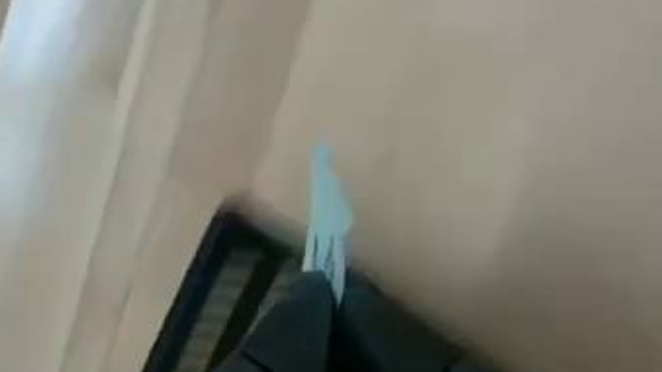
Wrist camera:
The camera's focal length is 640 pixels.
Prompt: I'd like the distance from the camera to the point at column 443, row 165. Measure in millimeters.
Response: about 214 millimeters

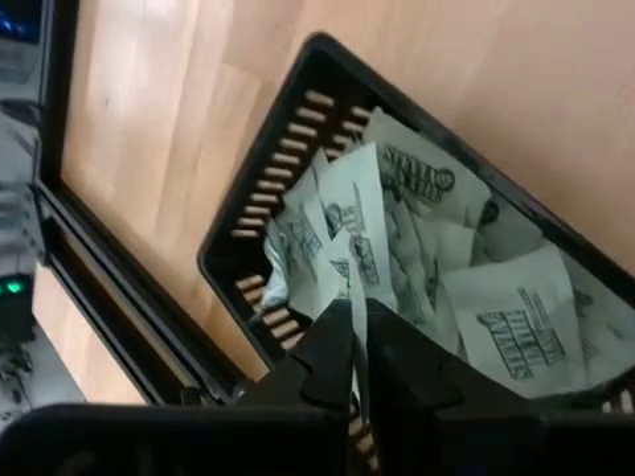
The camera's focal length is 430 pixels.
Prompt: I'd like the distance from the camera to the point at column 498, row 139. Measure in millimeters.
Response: about 162 millimeters

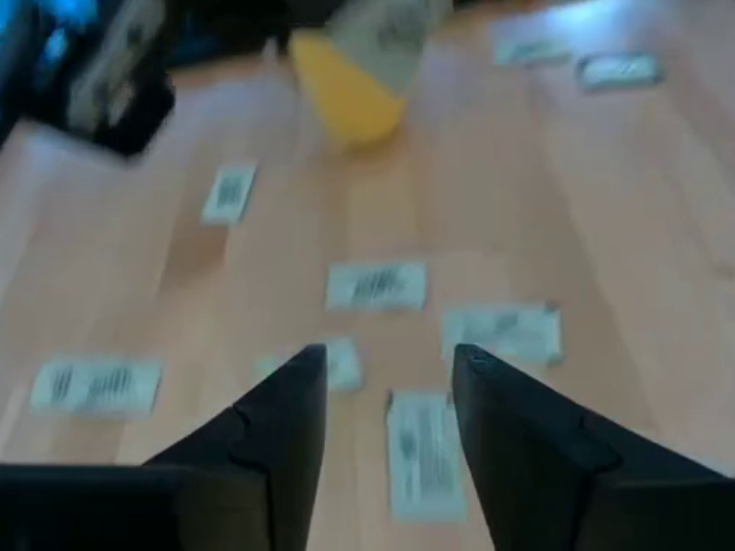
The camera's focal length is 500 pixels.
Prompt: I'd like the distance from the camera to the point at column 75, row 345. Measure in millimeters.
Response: about 328 millimeters

